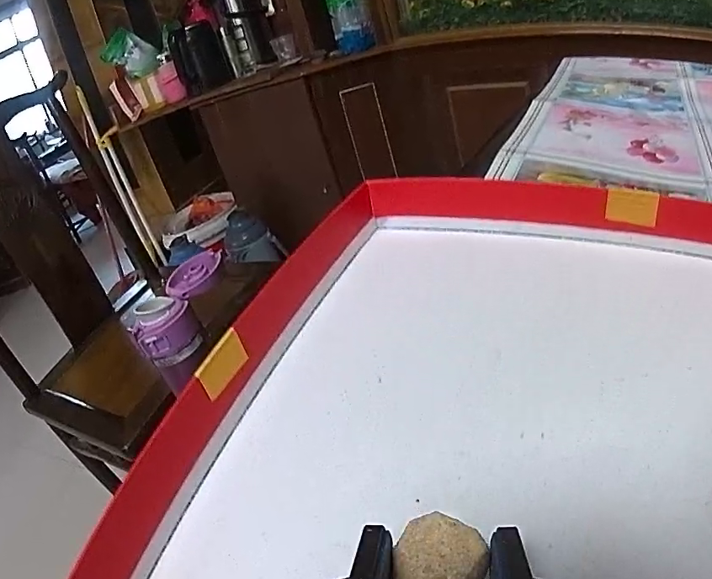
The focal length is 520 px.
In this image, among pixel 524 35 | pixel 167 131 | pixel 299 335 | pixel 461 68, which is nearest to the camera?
pixel 299 335

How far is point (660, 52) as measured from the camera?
1020 mm

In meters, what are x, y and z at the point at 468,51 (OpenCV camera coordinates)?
(0.263, -0.641, 1.253)

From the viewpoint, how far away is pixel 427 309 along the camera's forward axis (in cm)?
21.2

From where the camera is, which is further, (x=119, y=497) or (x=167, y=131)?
(x=167, y=131)

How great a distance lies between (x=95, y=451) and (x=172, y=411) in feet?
2.429

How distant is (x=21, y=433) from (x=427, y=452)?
2.101 m

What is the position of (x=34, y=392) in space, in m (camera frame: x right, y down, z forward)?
(-0.608, 0.151, 0.827)

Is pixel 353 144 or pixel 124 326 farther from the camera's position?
pixel 353 144

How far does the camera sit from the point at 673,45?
0.991m

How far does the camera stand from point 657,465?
0.414 feet

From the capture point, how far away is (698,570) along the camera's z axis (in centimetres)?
9.7

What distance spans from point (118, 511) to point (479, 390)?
123 millimetres

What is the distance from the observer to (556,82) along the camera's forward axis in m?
0.505

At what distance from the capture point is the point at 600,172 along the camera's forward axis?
0.306 m

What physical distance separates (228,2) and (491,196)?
166.0 cm

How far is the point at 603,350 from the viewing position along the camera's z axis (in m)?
0.170

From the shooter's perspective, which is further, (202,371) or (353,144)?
(353,144)

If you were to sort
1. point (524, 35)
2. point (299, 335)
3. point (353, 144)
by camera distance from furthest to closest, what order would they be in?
1. point (353, 144)
2. point (524, 35)
3. point (299, 335)

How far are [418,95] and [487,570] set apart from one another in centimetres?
143.0

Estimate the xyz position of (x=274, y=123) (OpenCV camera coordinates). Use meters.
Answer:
(-0.244, -0.489, 1.454)

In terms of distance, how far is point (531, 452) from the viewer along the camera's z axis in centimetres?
14.3

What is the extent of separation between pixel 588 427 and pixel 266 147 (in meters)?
1.499
